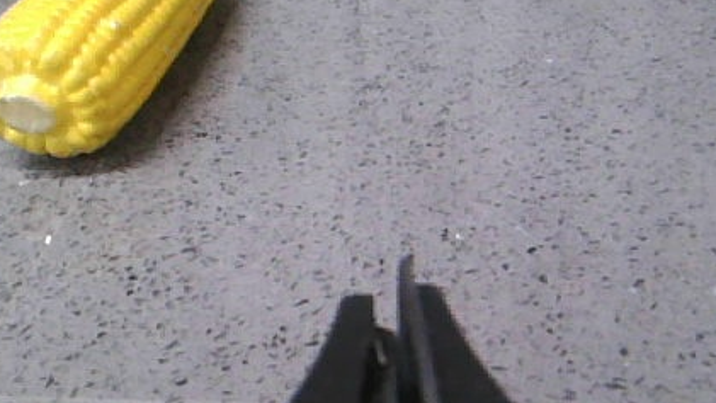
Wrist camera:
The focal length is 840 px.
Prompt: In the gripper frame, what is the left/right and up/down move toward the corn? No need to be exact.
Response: left 0.09 metres / up 0.00 metres

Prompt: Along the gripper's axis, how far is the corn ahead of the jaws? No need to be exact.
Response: 0.14 metres

